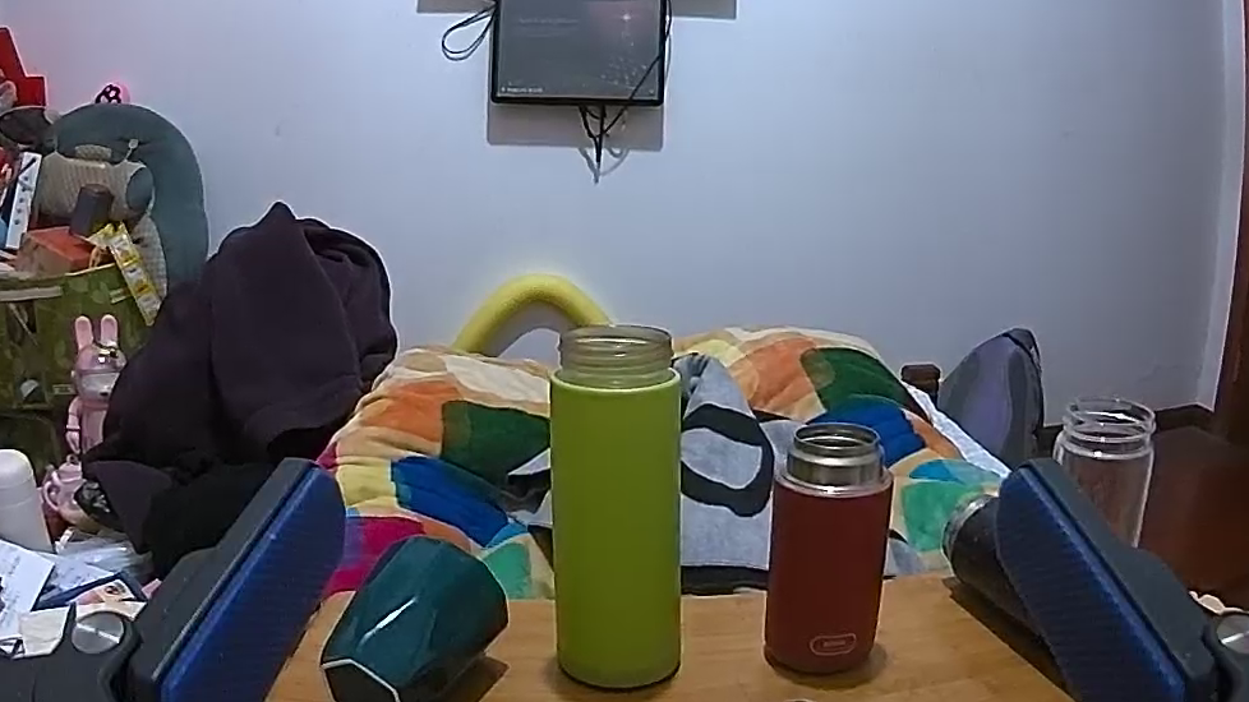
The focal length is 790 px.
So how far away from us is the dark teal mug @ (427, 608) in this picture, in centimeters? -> Around 31.9 cm.
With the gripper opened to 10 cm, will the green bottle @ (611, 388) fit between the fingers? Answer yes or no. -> yes
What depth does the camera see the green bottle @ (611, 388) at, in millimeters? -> About 339 mm from the camera.
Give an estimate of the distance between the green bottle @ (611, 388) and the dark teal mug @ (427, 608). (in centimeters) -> I'd say 13.5 cm.
